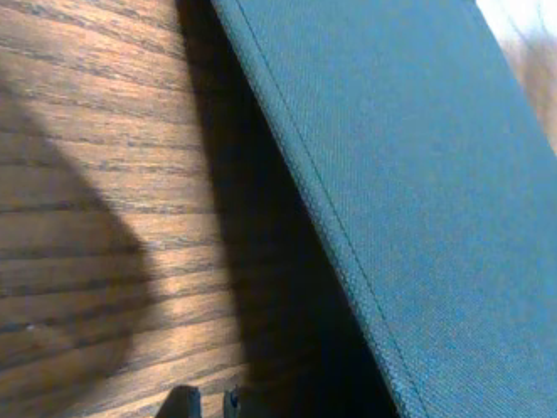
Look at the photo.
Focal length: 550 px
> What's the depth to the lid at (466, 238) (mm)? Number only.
143
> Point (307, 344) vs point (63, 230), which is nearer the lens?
point (63, 230)
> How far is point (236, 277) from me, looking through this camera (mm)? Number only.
135
